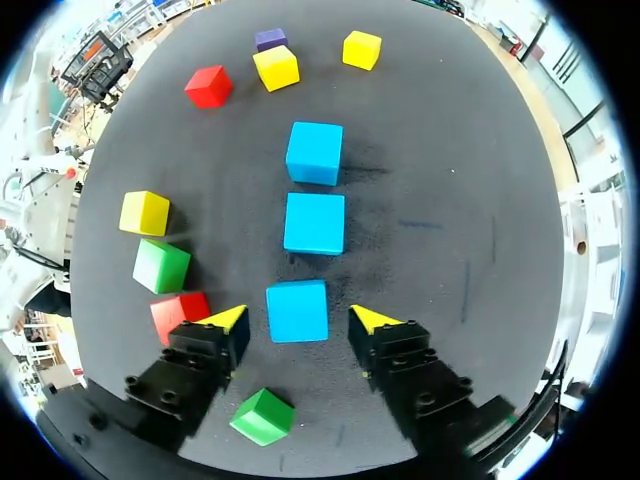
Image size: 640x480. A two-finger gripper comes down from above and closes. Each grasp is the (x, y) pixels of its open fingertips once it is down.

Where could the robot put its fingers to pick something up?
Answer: [[260, 306], [345, 303]]

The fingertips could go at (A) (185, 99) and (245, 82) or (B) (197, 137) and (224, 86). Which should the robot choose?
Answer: A

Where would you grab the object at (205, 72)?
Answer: [[201, 116], [227, 72]]

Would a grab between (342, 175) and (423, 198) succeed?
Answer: No

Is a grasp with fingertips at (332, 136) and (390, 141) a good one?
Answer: No

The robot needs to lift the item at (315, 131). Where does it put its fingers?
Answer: [[278, 157], [355, 165]]

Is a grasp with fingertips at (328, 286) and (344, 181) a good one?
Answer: No

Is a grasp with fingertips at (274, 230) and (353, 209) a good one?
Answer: Yes

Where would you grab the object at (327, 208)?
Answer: [[274, 225], [359, 234]]

